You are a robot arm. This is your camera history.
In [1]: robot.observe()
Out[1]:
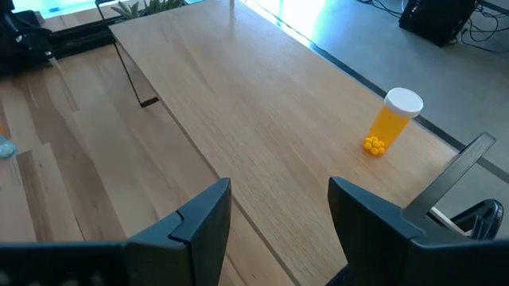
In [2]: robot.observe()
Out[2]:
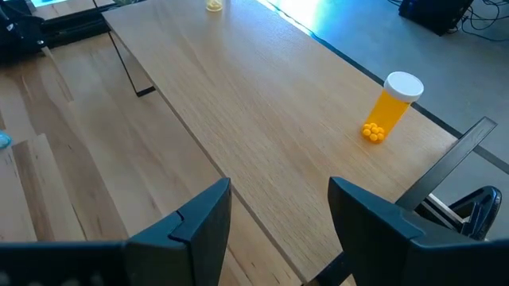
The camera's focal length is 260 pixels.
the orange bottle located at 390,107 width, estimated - 23 mm
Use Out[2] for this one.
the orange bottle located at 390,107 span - 65 mm
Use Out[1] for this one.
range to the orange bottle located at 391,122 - 202 mm
